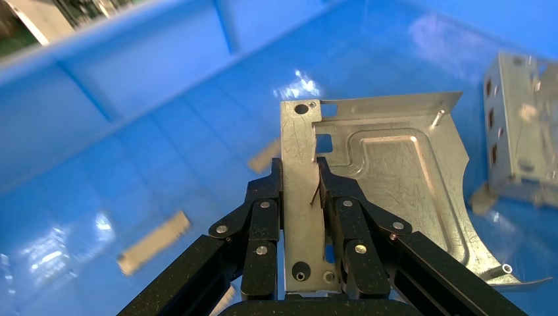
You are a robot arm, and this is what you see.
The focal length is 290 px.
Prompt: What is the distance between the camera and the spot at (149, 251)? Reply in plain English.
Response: From where the picture was taken, the spot at (149, 251) is about 10.5 inches away.

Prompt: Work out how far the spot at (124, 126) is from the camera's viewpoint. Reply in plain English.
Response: The spot at (124, 126) sits 14.9 inches from the camera.

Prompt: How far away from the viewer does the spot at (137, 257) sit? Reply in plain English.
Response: The camera is separated from the spot at (137, 257) by 10.4 inches.

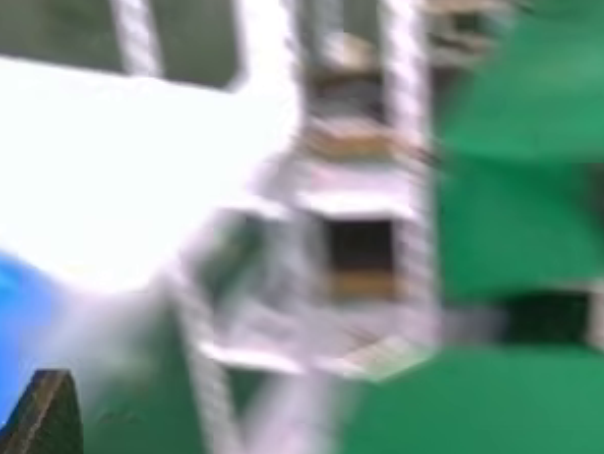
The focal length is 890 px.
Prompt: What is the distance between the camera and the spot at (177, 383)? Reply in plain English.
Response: From where the picture was taken, the spot at (177, 383) is about 88.7 inches away.

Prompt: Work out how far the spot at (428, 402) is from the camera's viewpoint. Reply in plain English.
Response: The spot at (428, 402) sits 29.7 inches from the camera.

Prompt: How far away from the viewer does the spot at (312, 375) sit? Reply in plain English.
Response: The camera is separated from the spot at (312, 375) by 32.1 inches.

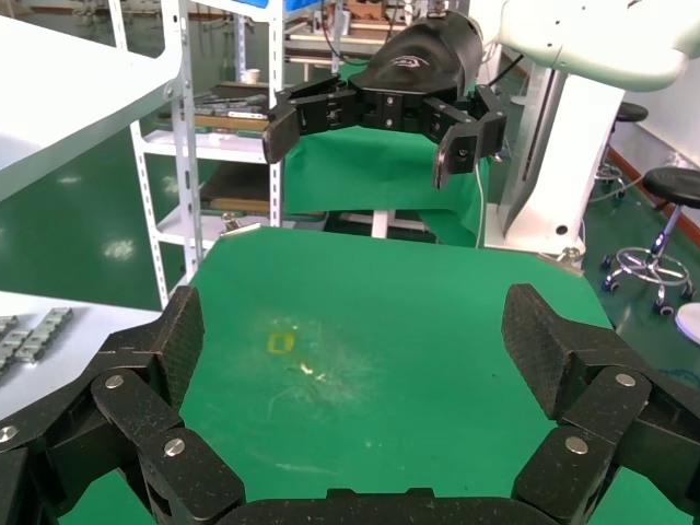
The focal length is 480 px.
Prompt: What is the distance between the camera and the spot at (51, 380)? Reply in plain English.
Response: From where the picture was taken, the spot at (51, 380) is about 25.4 inches away.

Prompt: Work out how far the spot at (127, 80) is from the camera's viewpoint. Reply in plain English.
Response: The spot at (127, 80) sits 22.2 inches from the camera.

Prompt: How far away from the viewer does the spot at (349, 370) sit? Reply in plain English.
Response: The camera is separated from the spot at (349, 370) by 22.4 inches.

